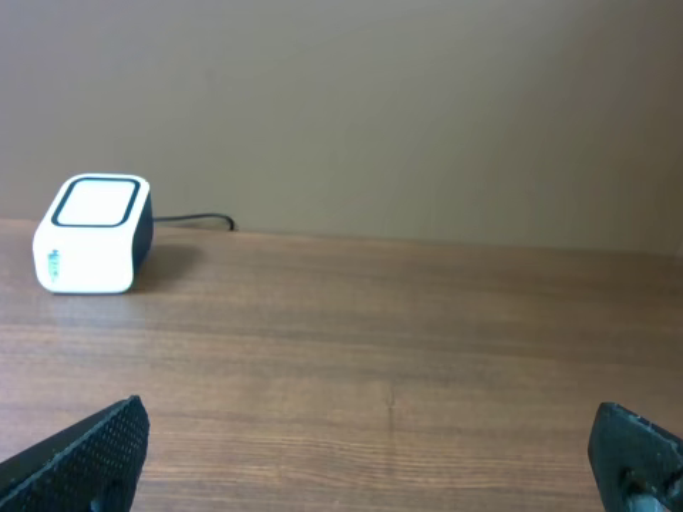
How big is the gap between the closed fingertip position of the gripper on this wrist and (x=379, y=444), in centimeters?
24.4

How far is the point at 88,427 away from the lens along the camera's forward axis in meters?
0.081

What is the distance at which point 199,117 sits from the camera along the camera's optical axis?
0.572 metres

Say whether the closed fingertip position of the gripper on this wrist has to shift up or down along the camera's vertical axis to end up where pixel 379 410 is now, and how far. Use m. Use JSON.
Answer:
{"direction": "down", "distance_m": 0.082}

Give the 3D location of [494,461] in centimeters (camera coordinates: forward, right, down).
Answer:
(30.9, 10.5, 14.0)

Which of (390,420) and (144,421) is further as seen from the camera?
(390,420)

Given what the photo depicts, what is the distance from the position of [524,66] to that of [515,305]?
0.288 metres

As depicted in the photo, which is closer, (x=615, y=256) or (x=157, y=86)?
(x=157, y=86)

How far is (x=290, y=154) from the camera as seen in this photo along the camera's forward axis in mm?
592

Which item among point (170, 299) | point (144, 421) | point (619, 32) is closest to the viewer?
point (144, 421)

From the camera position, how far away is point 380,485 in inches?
11.39

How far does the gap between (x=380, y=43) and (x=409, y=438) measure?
1.411 feet

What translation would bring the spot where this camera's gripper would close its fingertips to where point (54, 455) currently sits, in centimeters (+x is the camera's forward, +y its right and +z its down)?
(-2.3, -4.9, -0.4)

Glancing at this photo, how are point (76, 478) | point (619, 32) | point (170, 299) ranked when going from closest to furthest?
point (76, 478), point (170, 299), point (619, 32)

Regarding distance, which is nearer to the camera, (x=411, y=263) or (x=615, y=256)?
(x=411, y=263)

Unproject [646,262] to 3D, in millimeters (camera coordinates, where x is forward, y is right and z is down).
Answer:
(628, 435, 9)

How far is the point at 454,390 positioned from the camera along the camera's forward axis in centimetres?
37.2

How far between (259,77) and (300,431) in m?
0.409

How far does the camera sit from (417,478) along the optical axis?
295 millimetres

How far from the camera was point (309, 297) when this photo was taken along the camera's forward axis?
489 millimetres

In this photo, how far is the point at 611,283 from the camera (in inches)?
22.11

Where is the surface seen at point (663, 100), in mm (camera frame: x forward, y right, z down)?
(557, 409, -198)

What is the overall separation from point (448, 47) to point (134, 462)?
1.808 feet

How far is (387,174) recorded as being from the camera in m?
0.603

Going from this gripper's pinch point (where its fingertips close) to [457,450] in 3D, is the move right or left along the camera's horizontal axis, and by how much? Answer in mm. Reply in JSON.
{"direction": "right", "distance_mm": 75}

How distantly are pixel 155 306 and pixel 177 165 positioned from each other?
0.217 m

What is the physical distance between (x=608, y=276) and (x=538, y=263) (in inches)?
3.48
